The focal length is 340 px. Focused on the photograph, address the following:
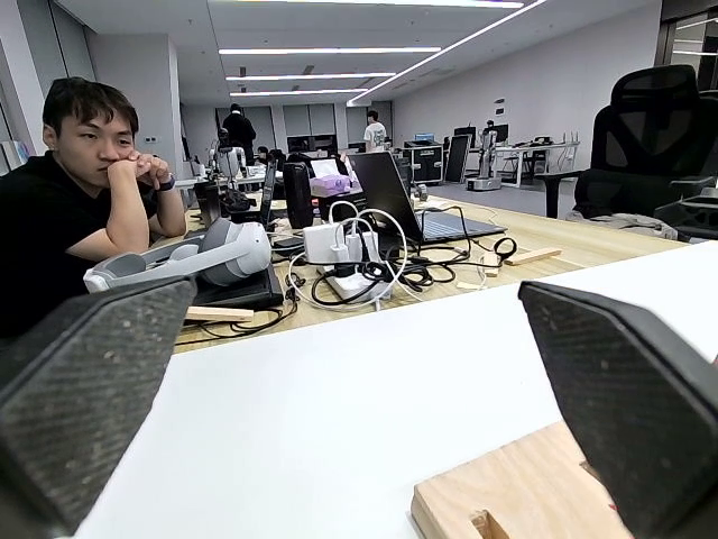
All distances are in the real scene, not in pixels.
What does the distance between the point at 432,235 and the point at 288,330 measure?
525 millimetres

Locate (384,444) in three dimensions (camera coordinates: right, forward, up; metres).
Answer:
(0.023, 0.282, -0.138)

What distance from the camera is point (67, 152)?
0.818 meters

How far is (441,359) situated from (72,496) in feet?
1.210

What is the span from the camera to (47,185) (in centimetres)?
81.6

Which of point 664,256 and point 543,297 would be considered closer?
point 543,297

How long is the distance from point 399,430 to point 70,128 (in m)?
1.002

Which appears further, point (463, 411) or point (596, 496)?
point (463, 411)

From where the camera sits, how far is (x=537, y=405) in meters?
0.310

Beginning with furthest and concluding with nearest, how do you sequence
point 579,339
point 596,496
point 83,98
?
point 83,98 > point 596,496 > point 579,339

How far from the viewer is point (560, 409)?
0.078m

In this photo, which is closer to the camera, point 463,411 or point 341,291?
point 463,411

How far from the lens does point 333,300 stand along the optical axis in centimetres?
58.5

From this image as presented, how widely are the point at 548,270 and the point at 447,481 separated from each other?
55.0 cm

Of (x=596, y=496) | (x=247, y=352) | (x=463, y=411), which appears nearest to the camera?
(x=596, y=496)

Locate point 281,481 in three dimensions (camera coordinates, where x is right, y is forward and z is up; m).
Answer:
(-0.057, 0.258, -0.154)

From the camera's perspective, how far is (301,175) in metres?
1.111

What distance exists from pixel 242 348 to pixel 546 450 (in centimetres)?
34.6

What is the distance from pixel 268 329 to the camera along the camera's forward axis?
50.7 centimetres

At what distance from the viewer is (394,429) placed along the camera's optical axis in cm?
29.6

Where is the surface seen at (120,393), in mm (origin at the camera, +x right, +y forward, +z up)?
(-45, 65, -22)

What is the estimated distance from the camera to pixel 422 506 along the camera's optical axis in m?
0.213

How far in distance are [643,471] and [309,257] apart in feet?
2.002
